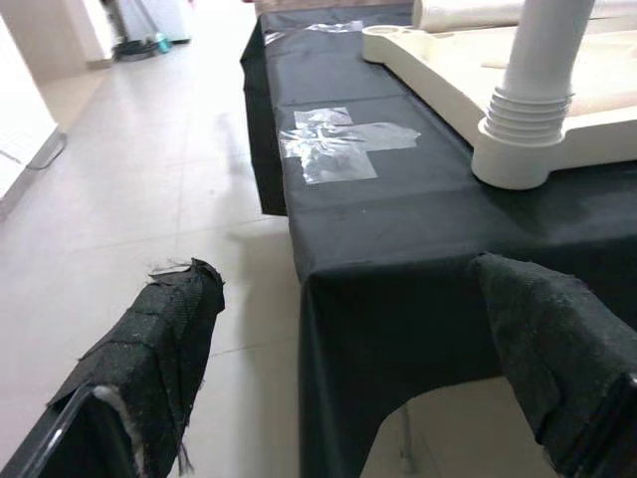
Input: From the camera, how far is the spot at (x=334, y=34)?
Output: About 25.9 inches.
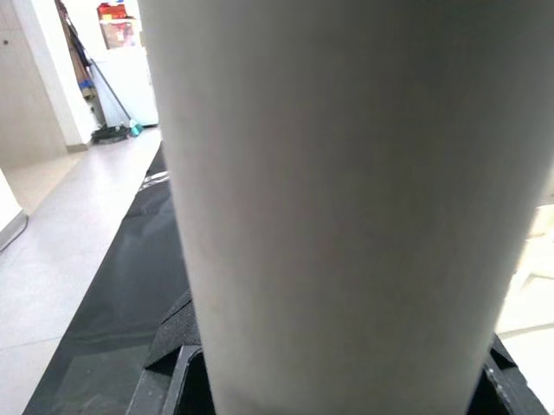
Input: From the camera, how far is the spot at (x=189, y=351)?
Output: About 2.6 inches.
